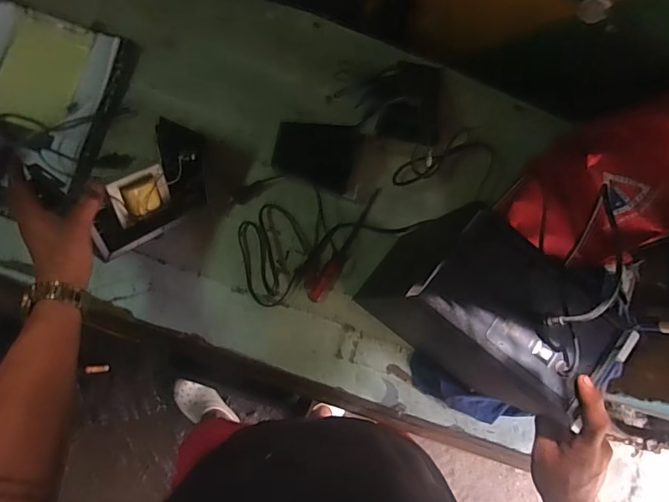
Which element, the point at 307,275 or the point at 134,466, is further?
the point at 134,466

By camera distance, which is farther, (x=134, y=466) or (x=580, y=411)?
(x=134, y=466)

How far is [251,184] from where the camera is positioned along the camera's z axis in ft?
2.240

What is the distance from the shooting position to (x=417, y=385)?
0.681 m

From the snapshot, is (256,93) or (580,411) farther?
(256,93)

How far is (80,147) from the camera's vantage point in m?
0.653

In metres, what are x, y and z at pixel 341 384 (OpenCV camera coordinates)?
(0.010, 0.208, 0.671)

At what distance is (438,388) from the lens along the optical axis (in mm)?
666

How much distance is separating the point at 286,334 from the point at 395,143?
0.340 meters

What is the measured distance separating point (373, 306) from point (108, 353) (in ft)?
3.356

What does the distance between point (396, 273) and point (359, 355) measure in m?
0.138

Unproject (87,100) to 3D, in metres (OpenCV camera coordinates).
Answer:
(-0.360, -0.218, 0.659)

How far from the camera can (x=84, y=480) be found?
4.235ft

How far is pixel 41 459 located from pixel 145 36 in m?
0.606

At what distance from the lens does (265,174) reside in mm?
688

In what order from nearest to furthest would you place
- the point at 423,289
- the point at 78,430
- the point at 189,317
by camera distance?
the point at 423,289, the point at 189,317, the point at 78,430

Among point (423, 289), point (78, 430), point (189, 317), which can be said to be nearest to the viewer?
point (423, 289)

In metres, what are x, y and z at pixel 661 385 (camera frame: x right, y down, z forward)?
(0.762, 0.316, 1.017)

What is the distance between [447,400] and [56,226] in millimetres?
561

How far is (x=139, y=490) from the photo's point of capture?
1.306 m

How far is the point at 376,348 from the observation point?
0.676 m

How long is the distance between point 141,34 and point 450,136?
499 millimetres

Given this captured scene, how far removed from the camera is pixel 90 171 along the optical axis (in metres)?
0.653
